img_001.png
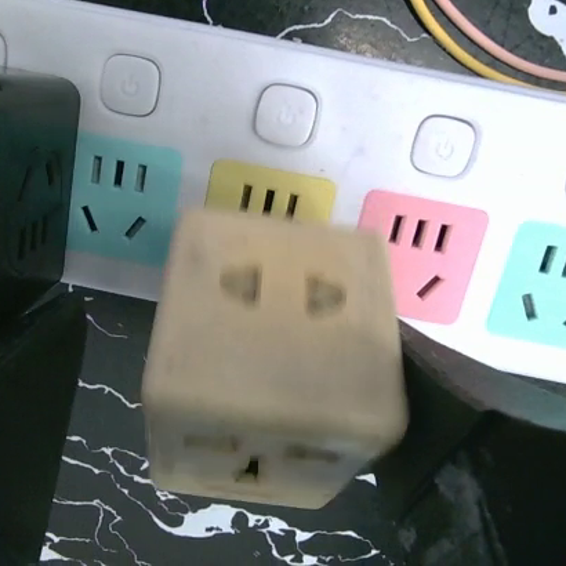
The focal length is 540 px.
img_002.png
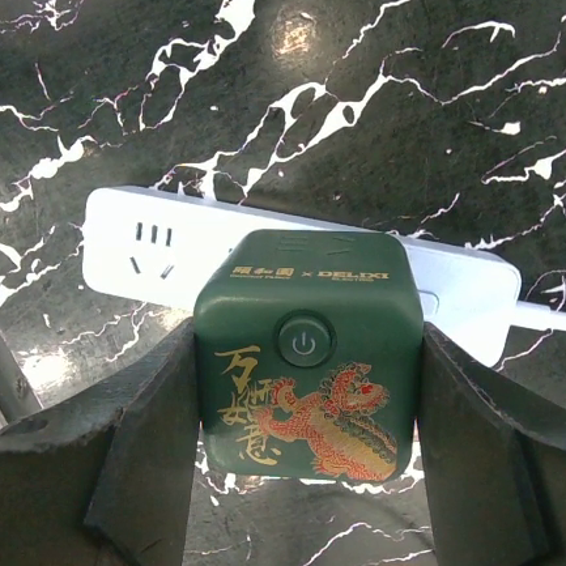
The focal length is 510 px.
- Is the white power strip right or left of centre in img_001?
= right
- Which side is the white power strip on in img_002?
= left
